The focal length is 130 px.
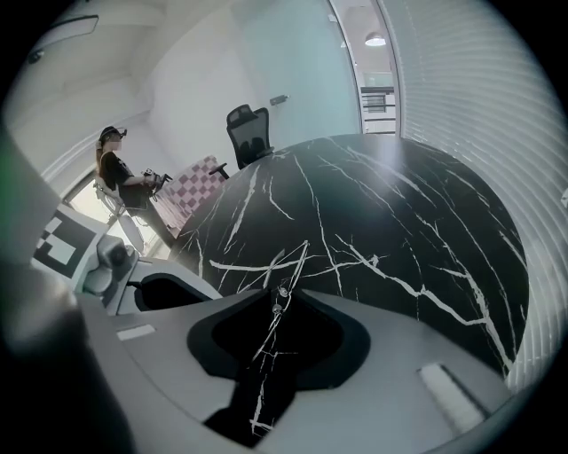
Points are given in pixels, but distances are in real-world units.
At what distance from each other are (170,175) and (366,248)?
3222 millimetres

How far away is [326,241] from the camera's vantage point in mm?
171

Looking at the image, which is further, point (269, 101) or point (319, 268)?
point (269, 101)

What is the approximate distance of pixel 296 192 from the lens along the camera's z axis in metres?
0.272

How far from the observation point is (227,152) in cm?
171.6

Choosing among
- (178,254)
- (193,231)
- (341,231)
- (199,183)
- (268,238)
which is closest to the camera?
(341,231)

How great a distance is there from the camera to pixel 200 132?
1.539 m

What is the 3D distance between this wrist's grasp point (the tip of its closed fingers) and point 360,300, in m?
0.085

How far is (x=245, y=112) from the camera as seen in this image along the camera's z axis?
107.3cm

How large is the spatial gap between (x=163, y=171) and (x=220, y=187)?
2.699 meters

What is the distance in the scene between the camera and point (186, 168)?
1090 mm

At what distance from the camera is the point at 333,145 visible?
410 millimetres

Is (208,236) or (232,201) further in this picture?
(232,201)

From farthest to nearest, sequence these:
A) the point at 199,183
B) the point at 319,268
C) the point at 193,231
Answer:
the point at 199,183, the point at 193,231, the point at 319,268

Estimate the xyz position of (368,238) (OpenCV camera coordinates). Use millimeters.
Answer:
(106, 18, 152)

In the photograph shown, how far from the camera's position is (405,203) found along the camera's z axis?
164 millimetres

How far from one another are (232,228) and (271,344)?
21.2 cm

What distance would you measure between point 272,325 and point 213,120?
2.167 meters

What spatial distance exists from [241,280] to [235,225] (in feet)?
0.415

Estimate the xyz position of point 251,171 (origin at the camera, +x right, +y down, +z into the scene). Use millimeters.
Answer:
(-123, -195, 474)

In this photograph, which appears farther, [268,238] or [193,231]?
[193,231]

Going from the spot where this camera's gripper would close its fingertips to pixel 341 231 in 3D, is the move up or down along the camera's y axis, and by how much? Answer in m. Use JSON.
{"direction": "up", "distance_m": 0.042}

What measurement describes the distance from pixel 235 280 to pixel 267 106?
174.6 cm

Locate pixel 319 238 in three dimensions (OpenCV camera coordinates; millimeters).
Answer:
(48, 21, 177)

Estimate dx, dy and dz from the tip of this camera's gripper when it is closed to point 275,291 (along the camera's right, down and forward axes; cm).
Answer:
(-0.3, 2.6, 3.9)

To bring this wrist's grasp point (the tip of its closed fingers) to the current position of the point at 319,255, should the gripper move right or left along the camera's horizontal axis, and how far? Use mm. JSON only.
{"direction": "right", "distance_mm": 51}

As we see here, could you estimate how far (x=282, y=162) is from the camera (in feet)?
1.416
